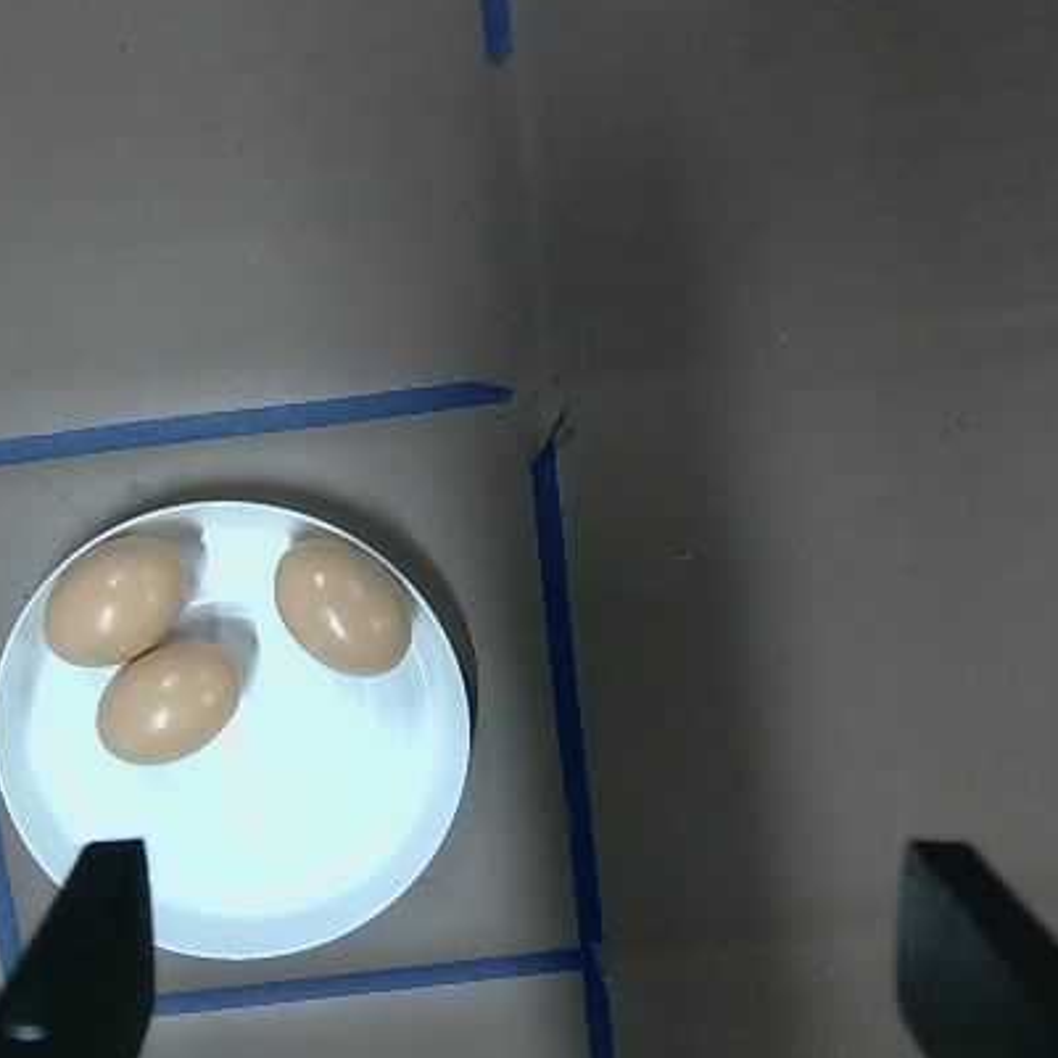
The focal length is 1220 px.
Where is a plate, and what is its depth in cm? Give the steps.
Location: (304, 819)
Opposite edges: (29, 600), (435, 851)
Apparent size = sqrt((435 - 29)**2 + (851 - 600)**2) = 477 px
Physical size ~ 18.6 cm
Depth = focal length * physical size / apparent size = 1220 * 18.6 / 477 = 47.6 cm
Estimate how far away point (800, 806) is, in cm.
48.8
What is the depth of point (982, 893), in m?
0.125
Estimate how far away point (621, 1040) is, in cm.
50.6
